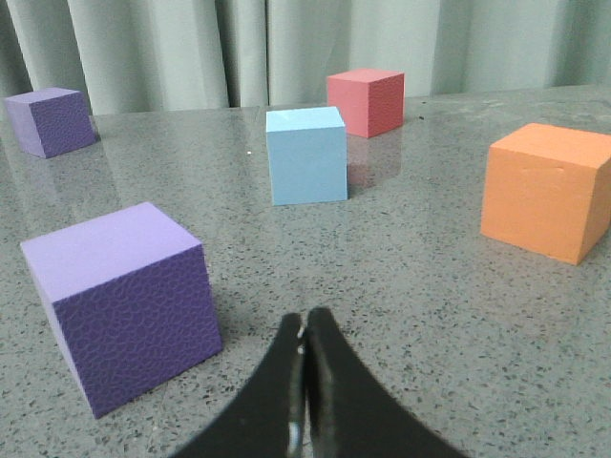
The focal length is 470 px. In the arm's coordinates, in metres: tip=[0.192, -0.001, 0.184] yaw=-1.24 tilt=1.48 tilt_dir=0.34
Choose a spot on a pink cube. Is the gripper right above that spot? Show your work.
Pink cube: pixel (368, 94)
Spot straight below the gripper: below the image
Error right in the image ≈ 0.060 m
Error up in the image ≈ 0.408 m
Image right, in the arm's axes = (cos(yaw), sin(yaw)) = (cos(-1.24), sin(-1.24)) = (0.325, -0.946)
Image up, in the arm's axes = (-sin(yaw), cos(yaw)) = (0.946, 0.325)
Move = error right × image right + error up × image up = 0.060 × (0.325, -0.946) + 0.408 × (0.946, 0.325) = (0.405, 0.076) m
Target = tip + move = (0.192, -0.001) + (0.405, 0.076) = (0.597, 0.075) m
Length of the move = √(0.405² + 0.076²) = 0.412 m
Lined up (within 0.02 m)? 0.412 ≥ 0.02, so no
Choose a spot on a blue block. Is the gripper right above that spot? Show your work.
Blue block: pixel (306, 137)
Spot straight below the gripper: below the image
Error right in the image ≈ -0.004 m
Error up in the image ≈ 0.252 m
Image right, in the arm's axes = (cos(yaw), sin(yaw)) = (cos(-1.24), sin(-1.24)) = (0.325, -0.946)
Image up, in the arm's axes = (-sin(yaw), cos(yaw)) = (0.946, 0.325)
Move = error right × image right + error up × image up = -0.004 × (0.325, -0.946) + 0.252 × (0.946, 0.325) = (0.237, 0.086) m
Target = tip + move = (0.192, -0.001) + (0.237, 0.086) = (0.429, 0.085) m
Length of the move = √(0.237² + 0.086²) = 0.252 m
Lined up (within 0.02 m)? 0.252 ≥ 0.02, so no
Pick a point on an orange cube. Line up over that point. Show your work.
Orange cube: pixel (546, 205)
Spot straight below the gripper: below the image
Error right in the image ≈ 0.133 m
Error up in the image ≈ 0.159 m
Image right, in the arm's axes = (cos(yaw), sin(yaw)) = (cos(-1.24), sin(-1.24)) = (0.325, -0.946)
Image up, in the arm's axes = (-sin(yaw), cos(yaw)) = (0.946, 0.325)
Move = error right × image right + error up × image up = 0.133 × (0.325, -0.946) + 0.159 × (0.946, 0.325) = (0.194, -0.074) m
Target = tip + move = (0.192, -0.001) + (0.194, -0.074) = (0.386, -0.075) m
Length of the move = √(0.194² + (-0.074)²) = 0.208 m
Already lined up (within 0.02 m)? 0.208 ≥ 0.02, so no
